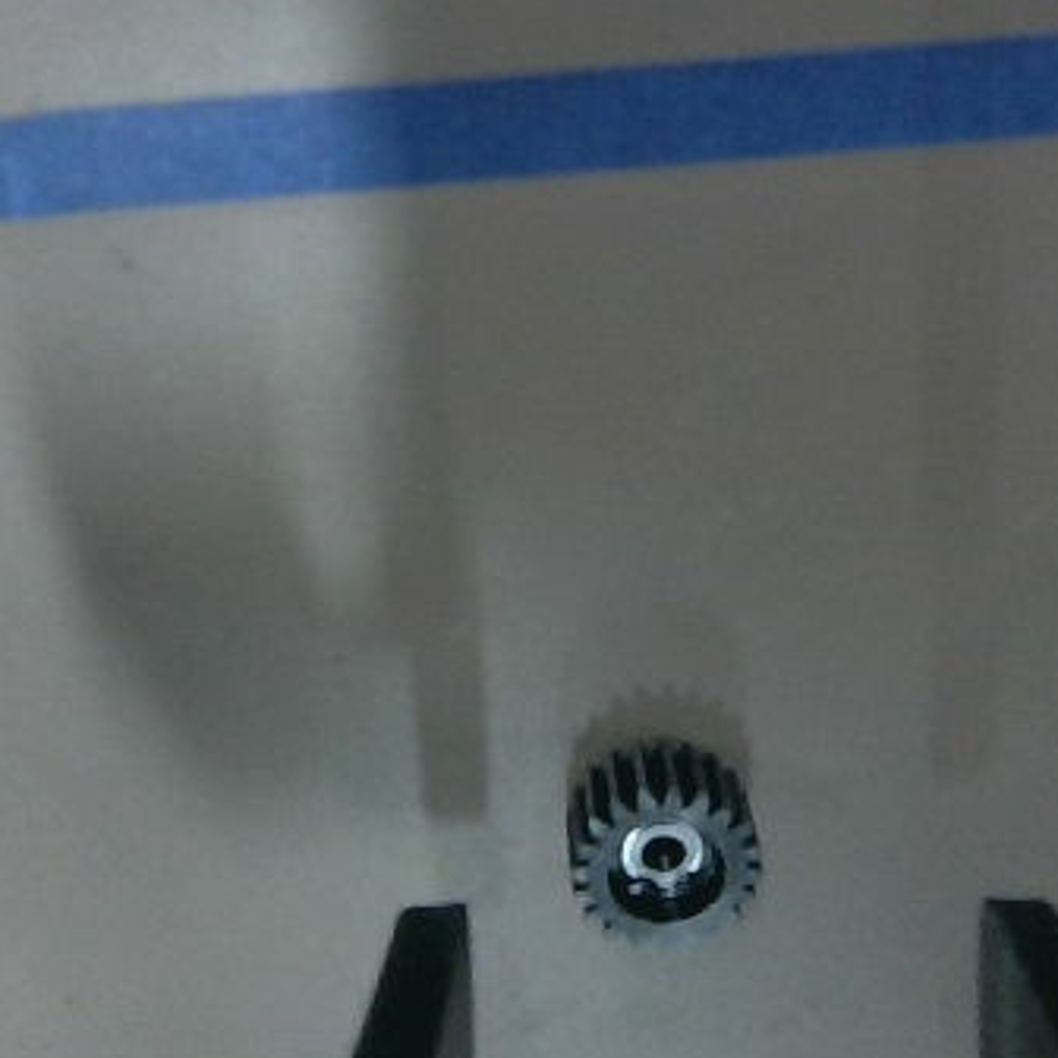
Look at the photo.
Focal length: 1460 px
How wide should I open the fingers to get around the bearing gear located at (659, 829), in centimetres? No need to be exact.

2 cm

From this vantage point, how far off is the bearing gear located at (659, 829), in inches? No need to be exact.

6 in

